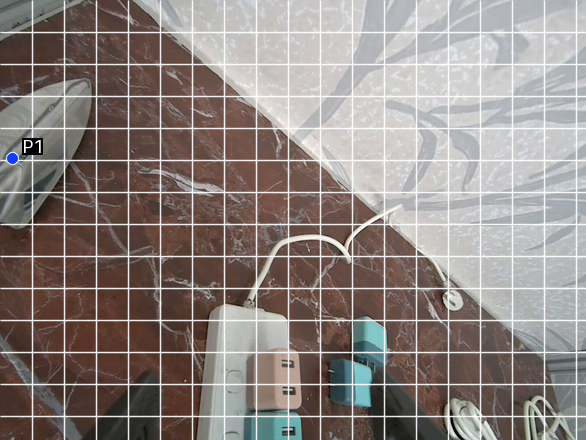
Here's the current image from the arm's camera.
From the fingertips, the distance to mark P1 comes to 27.4 centimeters.
